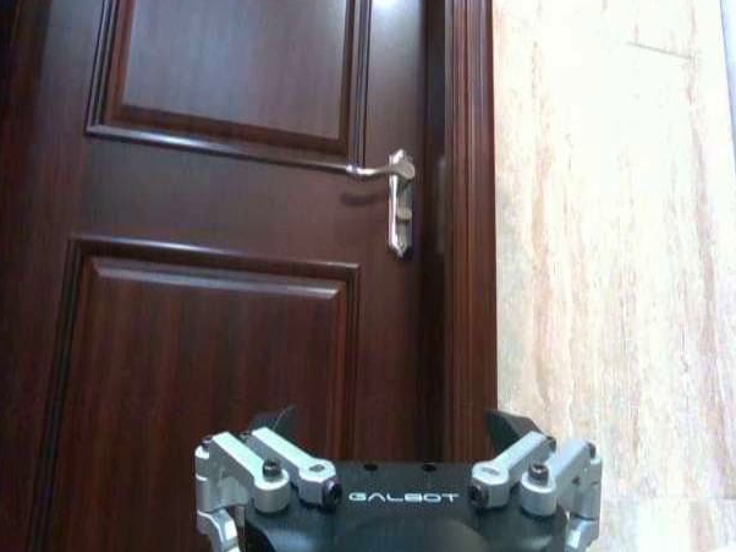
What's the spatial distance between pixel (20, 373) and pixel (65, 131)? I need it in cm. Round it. My estimate is 28 cm.
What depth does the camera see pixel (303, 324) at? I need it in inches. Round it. About 26 in.
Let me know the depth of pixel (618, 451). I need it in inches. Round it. 24 in from the camera.
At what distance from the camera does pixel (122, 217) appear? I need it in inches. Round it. The depth is 25 in.
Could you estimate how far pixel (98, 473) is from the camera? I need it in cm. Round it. Roughly 58 cm from the viewpoint.
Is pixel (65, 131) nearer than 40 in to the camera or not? yes
